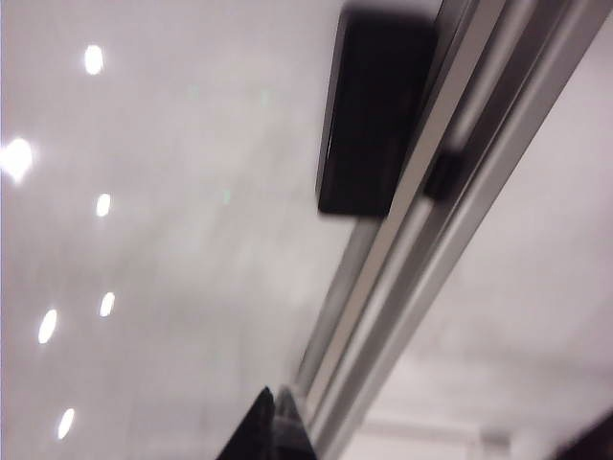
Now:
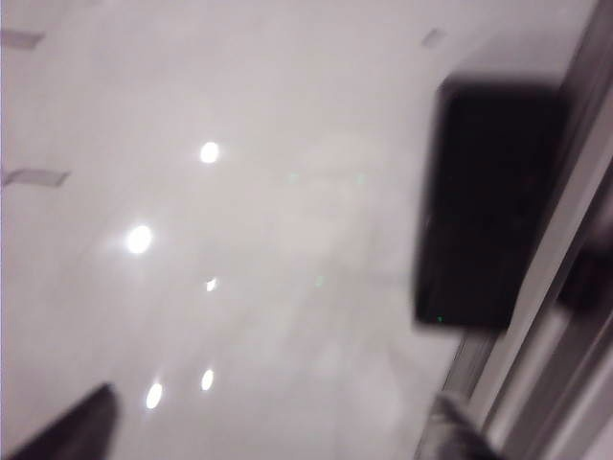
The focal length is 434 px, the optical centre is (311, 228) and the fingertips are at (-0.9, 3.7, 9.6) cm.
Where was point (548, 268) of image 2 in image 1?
[418, 171]
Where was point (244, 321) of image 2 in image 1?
[155, 233]
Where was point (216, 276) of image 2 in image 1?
[119, 192]
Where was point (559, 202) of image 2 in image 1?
[428, 118]
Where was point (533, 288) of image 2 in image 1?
[407, 186]
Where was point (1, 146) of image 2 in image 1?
out of view
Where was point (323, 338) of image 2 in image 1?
[235, 245]
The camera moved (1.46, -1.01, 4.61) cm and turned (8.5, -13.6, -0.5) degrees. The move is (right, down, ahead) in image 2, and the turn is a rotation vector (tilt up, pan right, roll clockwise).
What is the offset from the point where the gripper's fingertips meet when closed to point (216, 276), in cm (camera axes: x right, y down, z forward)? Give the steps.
Match in image 1: (119, 192)
Lens distortion: small
Without the rotation = (119, 192) rotated by (-8.5, 13.6, 0.5) degrees = (233, 256)
Parallax in y = 256 − 276 = -20 px
Pixels from centre = 256 − 228 = 28 px
Depth = (focal length × move down − pixels from centre × move ahead) ÷ parallax = (434 × (-1.01) − 28 × 4.61) ÷ (-20) = (-438.34 − 129.08) ÷ (-20) = -567.42 ÷ (-20) = 28.4 cm
Right of the camera = (x − centre x) × depth ÷ focal length = (216 − 311) × 28.4 ÷ 434 = -6.2 cm
Down from the camera = (y − centre y) × depth ÷ focal length = (276 − 228) × 28.4 ÷ 434 = 3.1 cm
From the fingertips = (right, down, depth) − fingertips = (-6.2, 3.1, 28.4) − (-0.9, 3.7, 9.6) = (-5.3, -0.6, 18.8) cm
Is that point where the fingertips would close? no
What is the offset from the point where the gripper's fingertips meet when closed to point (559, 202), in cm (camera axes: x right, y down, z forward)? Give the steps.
Match in image 1: (428, 118)
Lens distortion: small, but the shift is too small to rely on once the turn is undone
Depth by eye ≈ 22.9 cm
Right of the camera = (x − centre x) × depth ÷ focal length = (559 − 311) × 22.9 ÷ 434 = 13.1 cm
Down from the camera = (y − centre y) × depth ÷ focal length = (202 − 228) × 22.9 ÷ 434 = -1.4 cm
From the fingertips = (right, down, depth) − fingertips = (13.1, -1.4, 22.9) − (-0.9, 3.7, 9.6) = (14.0, -5.1, 13.3) cm
Is that point where the fingertips would close? no
